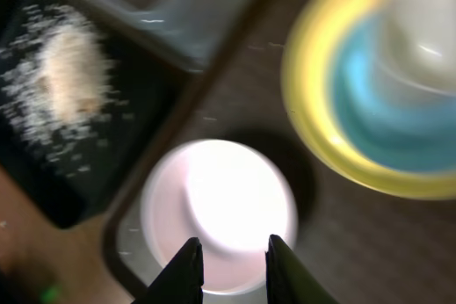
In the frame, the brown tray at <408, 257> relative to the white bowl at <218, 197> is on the right.
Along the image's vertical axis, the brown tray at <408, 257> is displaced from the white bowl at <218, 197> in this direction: down.
